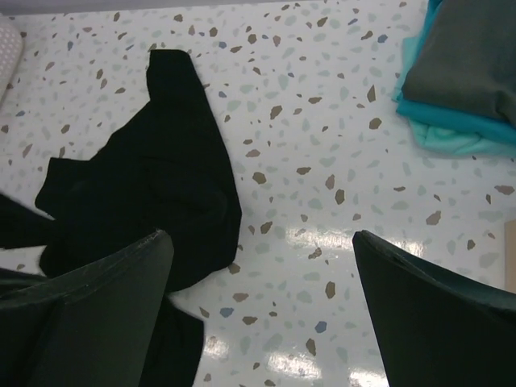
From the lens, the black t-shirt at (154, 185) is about 47 centimeters away.
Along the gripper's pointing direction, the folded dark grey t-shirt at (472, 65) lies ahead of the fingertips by 23 centimeters.
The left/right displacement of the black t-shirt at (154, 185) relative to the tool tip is 16 centimeters left.
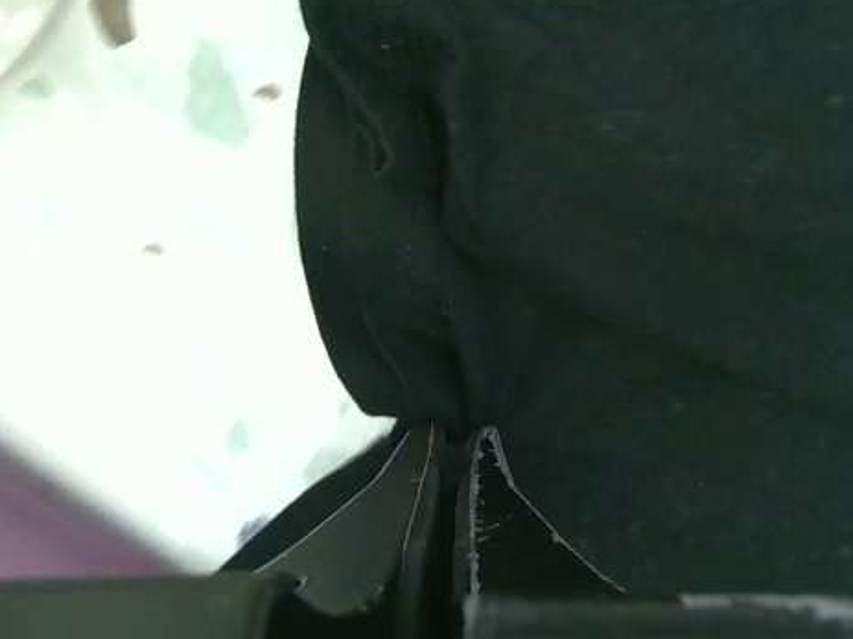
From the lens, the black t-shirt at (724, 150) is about 14 centimeters away.
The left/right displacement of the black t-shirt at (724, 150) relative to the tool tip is 5 centimeters right.
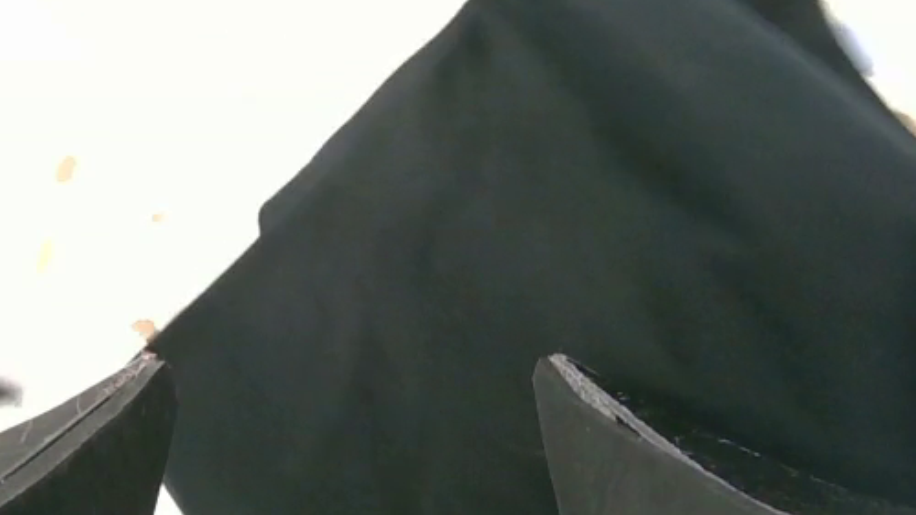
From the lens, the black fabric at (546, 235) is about 19 centimeters away.
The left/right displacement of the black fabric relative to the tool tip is 5 centimeters right.
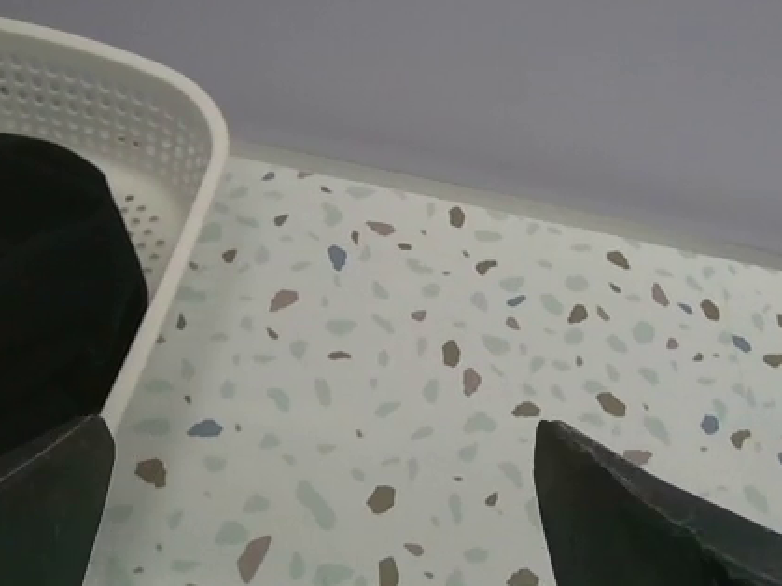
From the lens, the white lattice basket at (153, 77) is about 45 centimeters away.
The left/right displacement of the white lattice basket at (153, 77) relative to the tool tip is 12 centimeters left.
